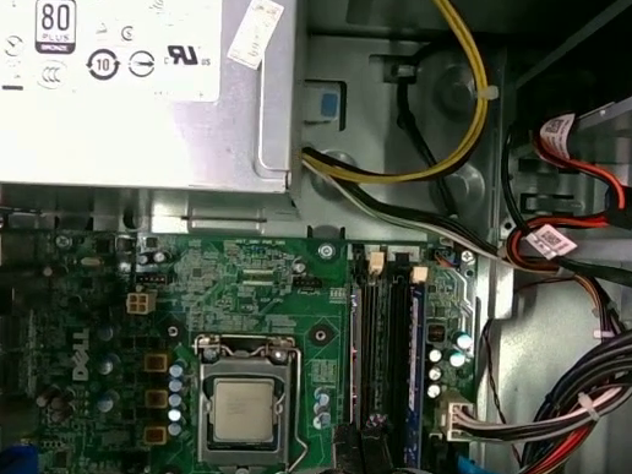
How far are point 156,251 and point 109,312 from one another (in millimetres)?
38

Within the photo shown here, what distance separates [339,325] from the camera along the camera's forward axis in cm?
24.8

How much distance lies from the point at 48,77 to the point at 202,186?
1.59 inches

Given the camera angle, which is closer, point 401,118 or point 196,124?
point 196,124

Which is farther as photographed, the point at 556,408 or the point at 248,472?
the point at 248,472

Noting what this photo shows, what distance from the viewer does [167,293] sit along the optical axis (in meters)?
0.247

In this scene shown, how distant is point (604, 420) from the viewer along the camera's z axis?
0.270 meters

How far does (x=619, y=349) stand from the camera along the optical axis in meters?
0.193

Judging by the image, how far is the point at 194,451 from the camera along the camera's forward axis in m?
0.245

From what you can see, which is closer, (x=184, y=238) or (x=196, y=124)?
(x=196, y=124)

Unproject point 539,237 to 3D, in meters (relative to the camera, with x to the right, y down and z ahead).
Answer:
(0.083, 0.000, 0.178)

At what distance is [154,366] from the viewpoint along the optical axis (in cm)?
24.0

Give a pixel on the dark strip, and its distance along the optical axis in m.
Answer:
[375,344], 0.242 m

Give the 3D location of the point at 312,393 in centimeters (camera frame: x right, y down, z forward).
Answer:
(-0.2, 8.1, 24.7)

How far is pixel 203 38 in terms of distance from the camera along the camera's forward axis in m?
0.107

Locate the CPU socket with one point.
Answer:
(241, 409)

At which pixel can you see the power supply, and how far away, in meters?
[112,64], 0.106 meters

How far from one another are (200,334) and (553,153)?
18.4cm

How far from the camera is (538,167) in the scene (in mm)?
255

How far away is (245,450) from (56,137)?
0.618 ft
